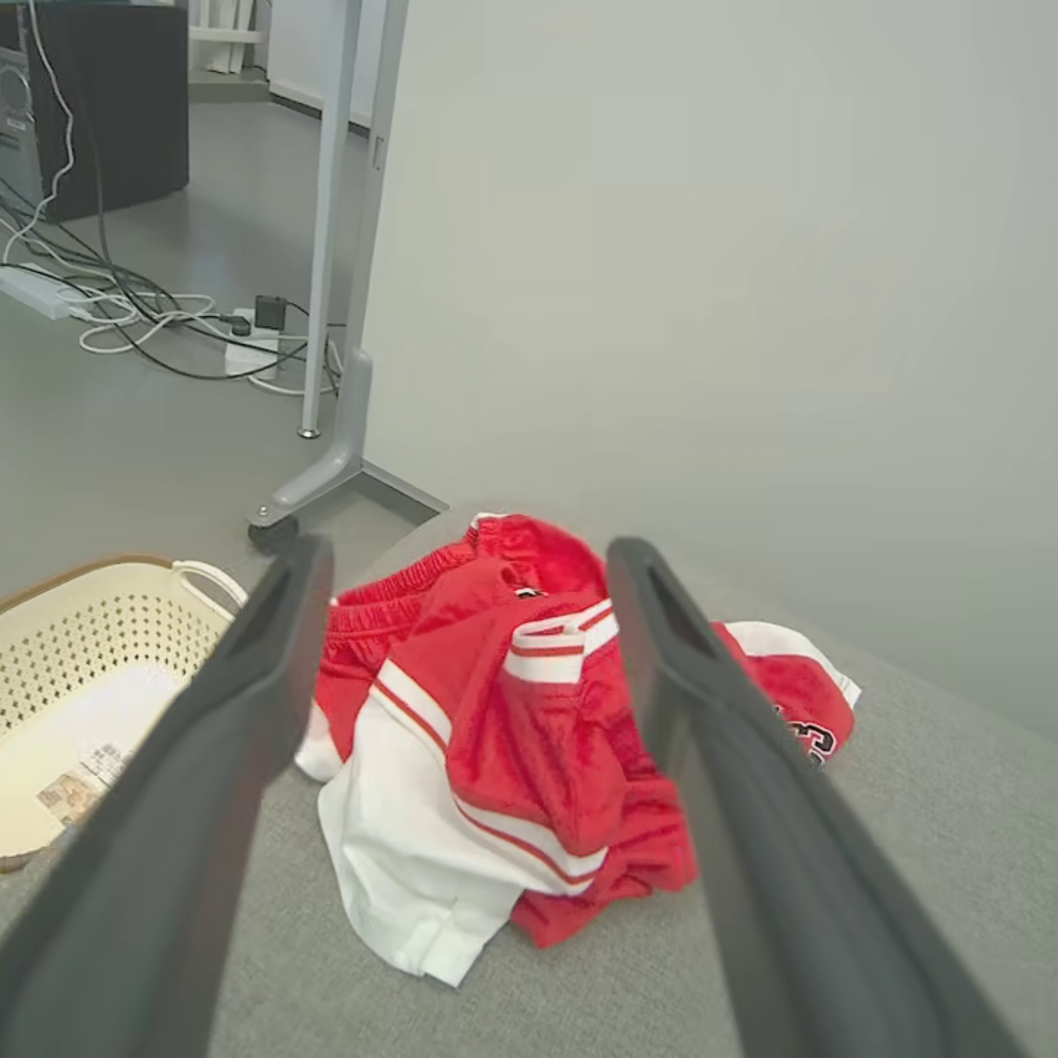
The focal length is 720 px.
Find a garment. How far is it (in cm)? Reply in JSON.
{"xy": [500, 803], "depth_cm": 27.6}
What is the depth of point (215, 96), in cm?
335.2
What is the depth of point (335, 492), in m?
1.08
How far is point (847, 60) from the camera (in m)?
0.58
